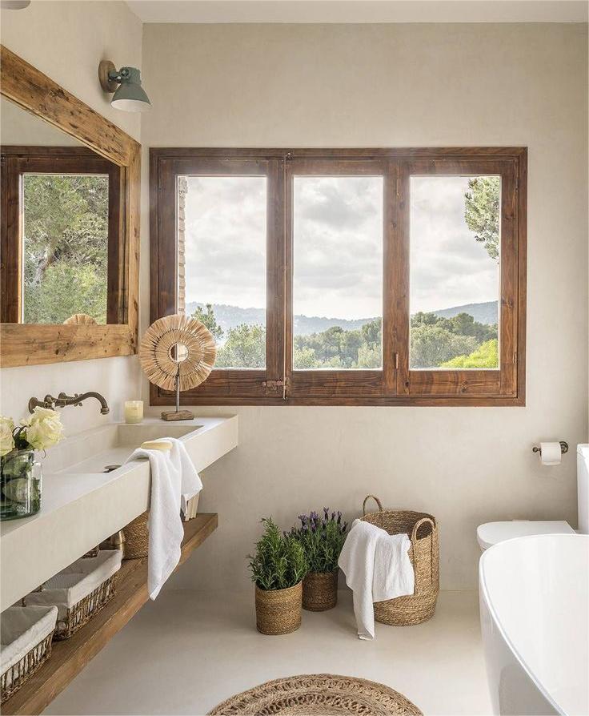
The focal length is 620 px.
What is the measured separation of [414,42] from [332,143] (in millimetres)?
644

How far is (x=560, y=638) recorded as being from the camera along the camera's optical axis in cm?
222

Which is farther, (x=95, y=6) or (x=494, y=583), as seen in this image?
(x=95, y=6)

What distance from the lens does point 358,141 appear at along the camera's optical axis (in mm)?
3113

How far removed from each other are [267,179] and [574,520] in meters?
2.33

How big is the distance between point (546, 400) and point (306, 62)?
82.6 inches

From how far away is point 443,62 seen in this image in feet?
10.1

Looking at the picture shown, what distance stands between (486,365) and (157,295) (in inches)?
68.1

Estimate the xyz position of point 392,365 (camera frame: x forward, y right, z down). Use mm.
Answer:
(3139, 500, 39)

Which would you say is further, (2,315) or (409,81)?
(409,81)

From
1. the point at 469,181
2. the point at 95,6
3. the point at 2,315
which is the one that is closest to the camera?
the point at 2,315

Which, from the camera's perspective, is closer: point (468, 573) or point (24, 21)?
point (24, 21)

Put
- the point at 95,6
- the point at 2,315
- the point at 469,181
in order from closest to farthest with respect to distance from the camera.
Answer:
the point at 2,315 < the point at 95,6 < the point at 469,181

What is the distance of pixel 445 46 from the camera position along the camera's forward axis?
3.08 m

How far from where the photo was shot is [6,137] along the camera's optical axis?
201cm

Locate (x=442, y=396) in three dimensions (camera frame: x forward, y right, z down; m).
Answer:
(3.13, 0.76, 0.20)

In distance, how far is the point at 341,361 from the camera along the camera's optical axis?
317 cm

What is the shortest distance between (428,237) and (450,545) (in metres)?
1.57

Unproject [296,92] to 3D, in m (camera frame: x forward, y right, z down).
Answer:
(3.12, 0.01, -1.34)

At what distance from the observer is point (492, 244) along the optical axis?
123 inches

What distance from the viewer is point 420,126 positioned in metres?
3.10

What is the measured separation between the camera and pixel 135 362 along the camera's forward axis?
3.15 meters

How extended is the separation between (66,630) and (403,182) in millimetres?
2462
